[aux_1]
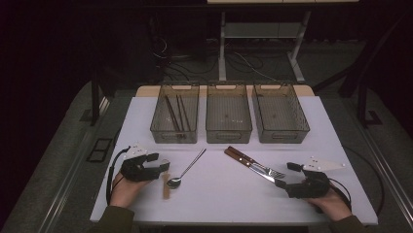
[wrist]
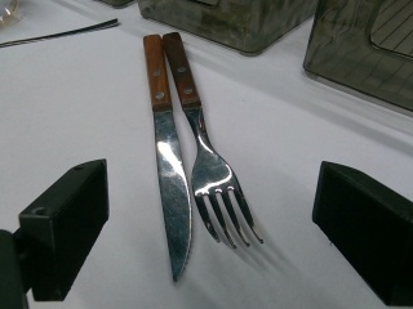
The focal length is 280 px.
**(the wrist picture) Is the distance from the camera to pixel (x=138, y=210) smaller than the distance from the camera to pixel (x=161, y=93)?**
yes

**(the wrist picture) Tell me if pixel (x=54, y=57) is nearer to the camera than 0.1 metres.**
no

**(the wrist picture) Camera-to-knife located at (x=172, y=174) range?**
0.151 metres

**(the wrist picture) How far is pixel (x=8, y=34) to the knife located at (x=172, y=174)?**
0.292 metres

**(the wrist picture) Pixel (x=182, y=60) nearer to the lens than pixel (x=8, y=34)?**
yes

